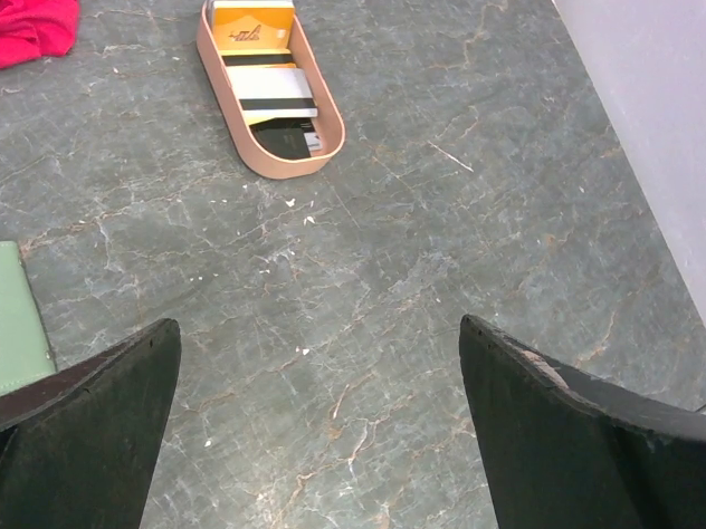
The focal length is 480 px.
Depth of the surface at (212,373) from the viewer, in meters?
0.381 meters
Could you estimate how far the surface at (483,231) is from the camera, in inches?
22.7 inches
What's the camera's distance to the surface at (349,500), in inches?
15.8 inches
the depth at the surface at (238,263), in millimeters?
421 millimeters
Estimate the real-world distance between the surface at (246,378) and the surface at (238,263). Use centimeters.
10.0 centimeters
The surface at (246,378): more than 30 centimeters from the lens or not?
yes
